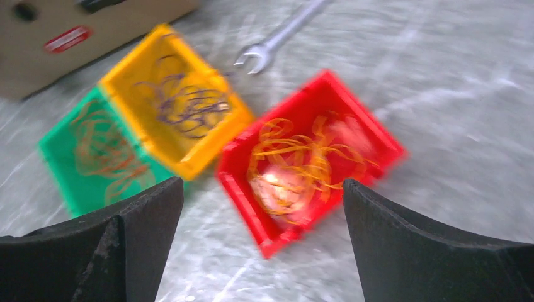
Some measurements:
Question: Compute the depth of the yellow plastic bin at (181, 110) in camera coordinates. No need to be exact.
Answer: 16 inches

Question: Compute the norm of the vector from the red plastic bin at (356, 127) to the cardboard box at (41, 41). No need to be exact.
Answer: 19 inches

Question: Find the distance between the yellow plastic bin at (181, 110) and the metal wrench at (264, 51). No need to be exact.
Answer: 6 inches

